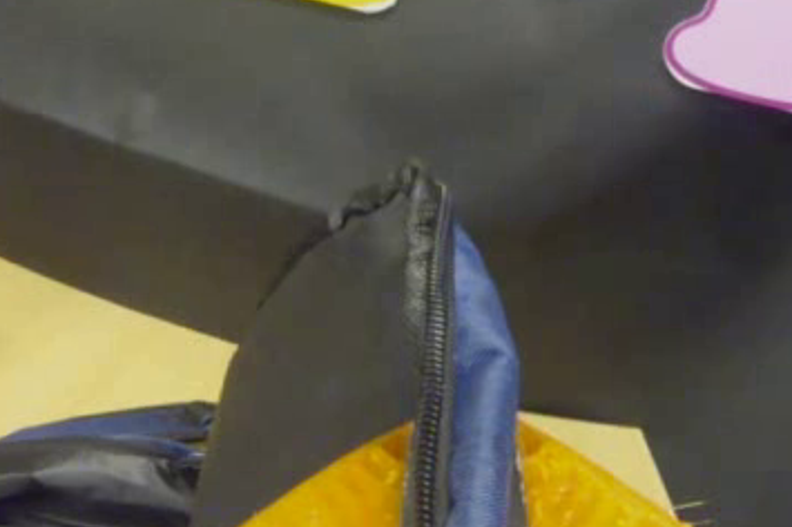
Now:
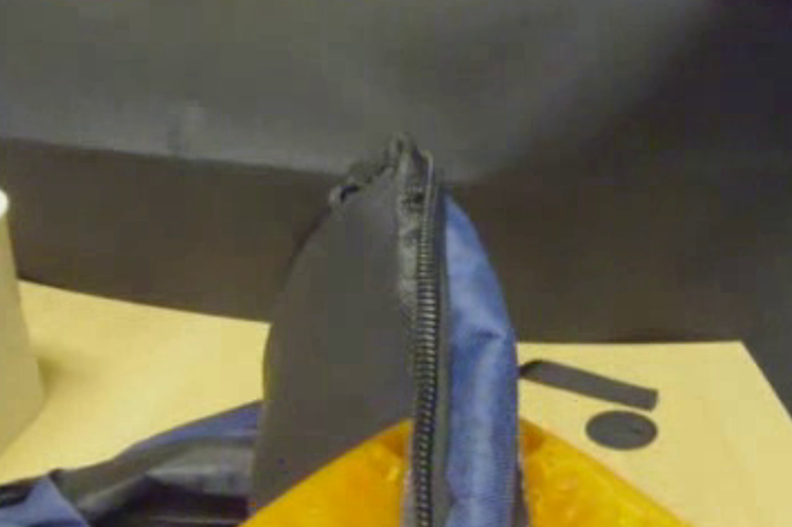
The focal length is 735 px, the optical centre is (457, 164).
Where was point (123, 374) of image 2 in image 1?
[20, 352]
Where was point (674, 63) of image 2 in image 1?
[641, 159]
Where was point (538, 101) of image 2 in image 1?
[491, 166]
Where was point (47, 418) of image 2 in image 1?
out of view
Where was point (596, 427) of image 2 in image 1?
hidden
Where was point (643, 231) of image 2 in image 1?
[563, 310]
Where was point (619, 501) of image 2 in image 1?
on the gripper
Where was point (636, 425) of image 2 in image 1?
hidden
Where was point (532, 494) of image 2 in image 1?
on the gripper
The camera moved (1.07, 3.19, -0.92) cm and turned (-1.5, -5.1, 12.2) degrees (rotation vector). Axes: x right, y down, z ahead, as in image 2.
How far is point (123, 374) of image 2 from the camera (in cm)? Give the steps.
Same point in image 1: (20, 352)
Lens distortion: too large to triangulate
Estimated depth: about 56.2 cm
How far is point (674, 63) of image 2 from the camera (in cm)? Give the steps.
Same point in image 1: (641, 159)
Lens distortion: too large to triangulate
Estimated depth: about 54.7 cm
